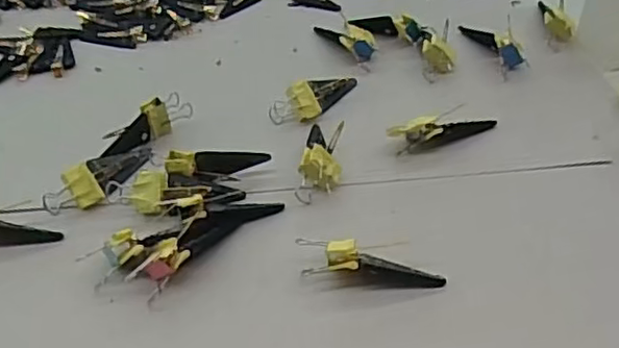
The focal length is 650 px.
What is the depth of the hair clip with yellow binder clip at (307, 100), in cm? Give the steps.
Endpoints: (269, 117), (357, 80)
Real size ≈ 7.3 cm
Size in pixels = sqrt((357 - 269)^2 + (117 - 80)^2) = 95 px
Depth = focal length * real size / size in pixels = 650 * 7.3 / 95 = 49.9 cm
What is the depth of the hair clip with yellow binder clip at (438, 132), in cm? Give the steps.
Endpoints: (396, 152), (497, 122)
Real size ≈ 7.4 cm
Size in pixels = sqrt((497 - 396)^2 + (152 - 122)^2) = 105 px
Depth = focal length * real size / size in pixels = 650 * 7.4 / 105 = 45.8 cm
